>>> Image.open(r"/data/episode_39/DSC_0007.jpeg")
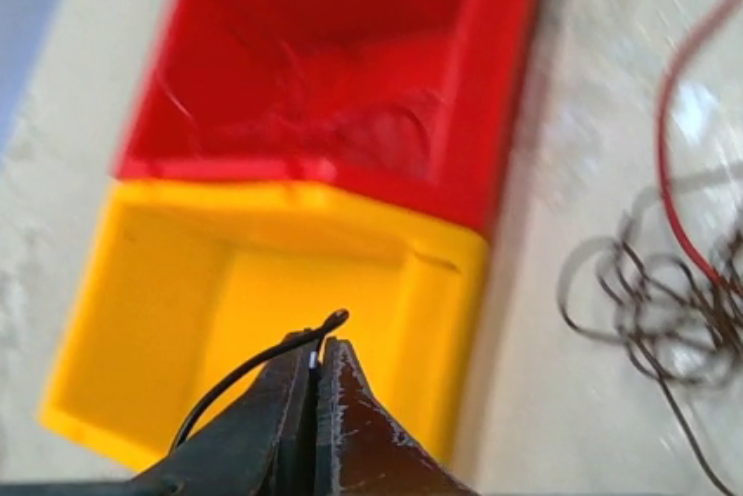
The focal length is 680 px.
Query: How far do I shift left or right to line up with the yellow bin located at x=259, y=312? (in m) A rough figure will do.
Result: 0.04 m to the left
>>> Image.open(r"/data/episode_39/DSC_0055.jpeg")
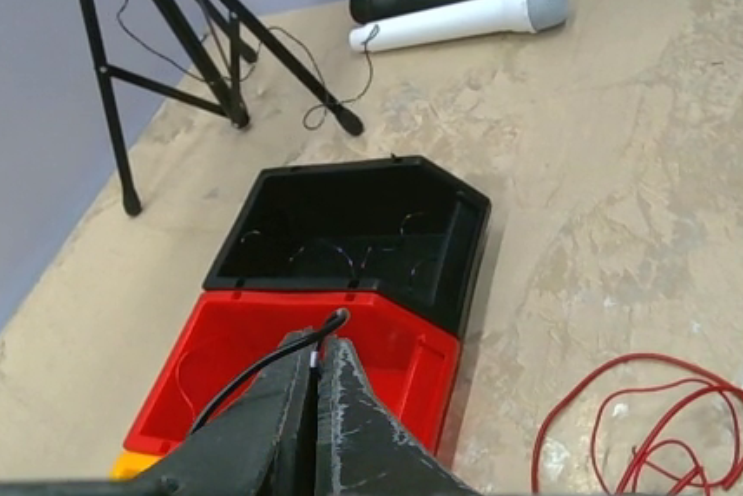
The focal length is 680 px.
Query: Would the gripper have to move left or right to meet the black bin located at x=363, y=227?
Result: Right
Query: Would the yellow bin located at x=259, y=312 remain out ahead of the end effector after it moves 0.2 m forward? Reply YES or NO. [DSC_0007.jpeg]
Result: NO
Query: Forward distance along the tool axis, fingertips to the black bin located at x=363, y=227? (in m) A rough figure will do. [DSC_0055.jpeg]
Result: 0.30 m
